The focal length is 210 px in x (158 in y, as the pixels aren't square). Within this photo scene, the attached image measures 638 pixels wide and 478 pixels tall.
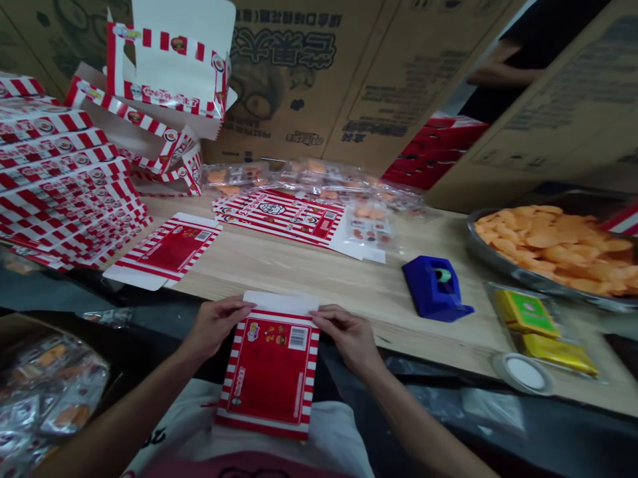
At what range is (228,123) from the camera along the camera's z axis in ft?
1.971

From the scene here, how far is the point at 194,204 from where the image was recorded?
536 millimetres

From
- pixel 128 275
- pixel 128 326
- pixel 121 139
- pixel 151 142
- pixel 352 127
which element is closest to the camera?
pixel 128 275

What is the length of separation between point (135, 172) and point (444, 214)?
0.958 meters

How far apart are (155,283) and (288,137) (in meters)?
0.662

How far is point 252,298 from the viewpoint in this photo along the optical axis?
0.343 meters

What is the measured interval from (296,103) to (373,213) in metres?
0.460

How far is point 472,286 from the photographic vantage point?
583 millimetres

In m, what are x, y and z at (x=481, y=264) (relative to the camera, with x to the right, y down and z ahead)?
(0.386, 0.085, 0.662)

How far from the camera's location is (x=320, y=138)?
2.192 feet

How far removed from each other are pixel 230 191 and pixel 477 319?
0.710m

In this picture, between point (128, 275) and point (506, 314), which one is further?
point (506, 314)

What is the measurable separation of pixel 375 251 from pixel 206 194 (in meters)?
0.527

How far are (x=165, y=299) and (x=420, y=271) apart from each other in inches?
41.67

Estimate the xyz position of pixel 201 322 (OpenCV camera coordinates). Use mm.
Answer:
(-162, 159, 263)

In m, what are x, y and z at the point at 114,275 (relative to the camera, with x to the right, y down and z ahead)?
(-0.397, 0.099, 0.321)

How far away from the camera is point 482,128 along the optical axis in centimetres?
81.0

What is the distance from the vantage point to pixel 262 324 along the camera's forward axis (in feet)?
1.053

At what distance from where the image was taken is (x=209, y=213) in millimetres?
524

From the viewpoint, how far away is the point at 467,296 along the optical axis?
54.9cm

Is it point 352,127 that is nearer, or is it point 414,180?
point 352,127

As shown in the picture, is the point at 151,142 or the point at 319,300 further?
the point at 151,142

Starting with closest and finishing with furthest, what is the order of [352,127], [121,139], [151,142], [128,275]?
1. [128,275]
2. [121,139]
3. [151,142]
4. [352,127]
